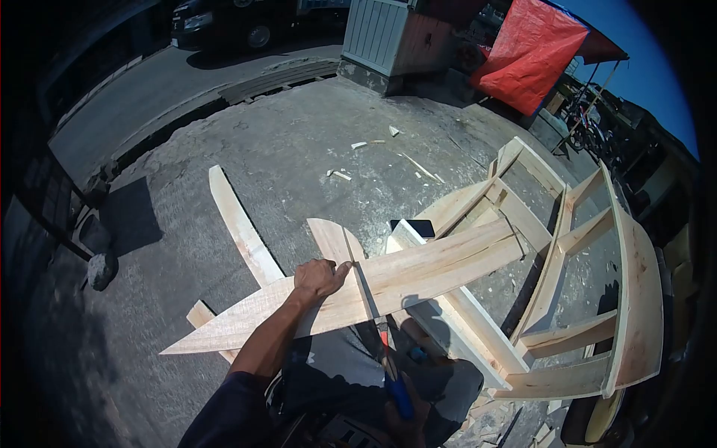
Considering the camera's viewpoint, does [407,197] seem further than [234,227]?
Yes

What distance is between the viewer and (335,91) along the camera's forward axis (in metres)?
1.630

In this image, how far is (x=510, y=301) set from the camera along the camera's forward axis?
2.885ft

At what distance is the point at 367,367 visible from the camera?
47.7 centimetres

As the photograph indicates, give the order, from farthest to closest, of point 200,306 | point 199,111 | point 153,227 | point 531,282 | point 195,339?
point 199,111, point 531,282, point 153,227, point 200,306, point 195,339

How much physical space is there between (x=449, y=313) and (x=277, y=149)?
1.131 metres

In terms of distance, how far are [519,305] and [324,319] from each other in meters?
0.985

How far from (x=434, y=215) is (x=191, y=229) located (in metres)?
1.045

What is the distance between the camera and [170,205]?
2.859 feet

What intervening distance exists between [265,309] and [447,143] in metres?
1.491

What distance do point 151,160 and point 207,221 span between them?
818mm

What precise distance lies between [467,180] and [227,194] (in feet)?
4.301

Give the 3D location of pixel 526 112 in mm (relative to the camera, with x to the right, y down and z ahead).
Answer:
(1858, -1275, 1734)

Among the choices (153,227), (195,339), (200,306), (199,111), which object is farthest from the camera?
(199,111)

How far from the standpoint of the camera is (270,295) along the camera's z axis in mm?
501

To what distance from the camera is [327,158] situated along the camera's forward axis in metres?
1.163

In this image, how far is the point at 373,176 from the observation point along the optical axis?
1.142 m

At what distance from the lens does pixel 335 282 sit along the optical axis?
50.5 cm

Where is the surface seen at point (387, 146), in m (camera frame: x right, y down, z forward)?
(0.187, -0.500, 1.303)

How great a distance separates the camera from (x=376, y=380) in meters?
0.462

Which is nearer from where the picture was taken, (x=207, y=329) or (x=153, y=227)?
(x=207, y=329)

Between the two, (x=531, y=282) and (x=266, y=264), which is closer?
(x=266, y=264)

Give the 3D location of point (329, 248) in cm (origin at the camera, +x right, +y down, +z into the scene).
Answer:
(-10.0, 7.3, 86.9)
